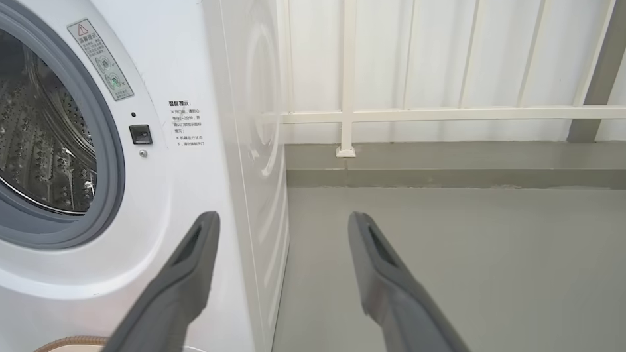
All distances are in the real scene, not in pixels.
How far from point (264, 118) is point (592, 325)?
0.746 metres

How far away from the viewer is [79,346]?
17.64 inches

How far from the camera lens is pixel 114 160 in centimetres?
34.6

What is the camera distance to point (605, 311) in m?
0.690

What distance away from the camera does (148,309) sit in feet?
0.217

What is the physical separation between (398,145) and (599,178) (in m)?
0.655

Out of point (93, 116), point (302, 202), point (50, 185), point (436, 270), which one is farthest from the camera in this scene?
point (302, 202)

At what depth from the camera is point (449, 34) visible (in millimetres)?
1219

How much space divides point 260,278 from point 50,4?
0.416 metres

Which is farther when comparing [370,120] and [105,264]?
[370,120]

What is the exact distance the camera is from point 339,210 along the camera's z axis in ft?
3.489

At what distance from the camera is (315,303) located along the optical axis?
710 millimetres

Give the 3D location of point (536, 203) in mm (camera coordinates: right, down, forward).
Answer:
(691, 89, 1082)

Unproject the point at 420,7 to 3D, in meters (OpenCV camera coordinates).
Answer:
(0.362, -0.573, 1.183)

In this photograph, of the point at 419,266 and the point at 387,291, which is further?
the point at 419,266

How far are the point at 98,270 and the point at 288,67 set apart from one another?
39.83 inches

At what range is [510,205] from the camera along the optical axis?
42.46 inches
